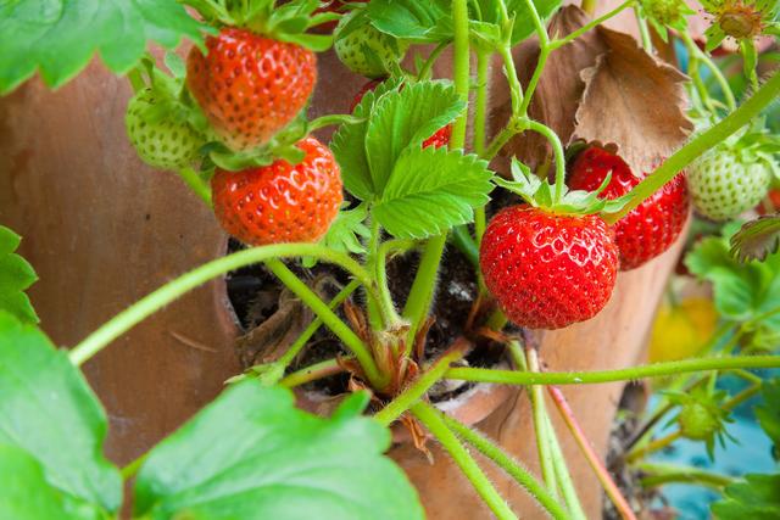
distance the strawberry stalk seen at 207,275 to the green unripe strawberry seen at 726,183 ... 0.165 metres
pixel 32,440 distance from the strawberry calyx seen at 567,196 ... 0.145 metres
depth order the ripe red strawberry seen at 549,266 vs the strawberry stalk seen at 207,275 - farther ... The ripe red strawberry
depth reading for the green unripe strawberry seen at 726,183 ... 0.397 metres
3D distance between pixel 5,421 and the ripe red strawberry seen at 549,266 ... 0.134 metres
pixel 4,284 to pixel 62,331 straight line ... 0.057 metres
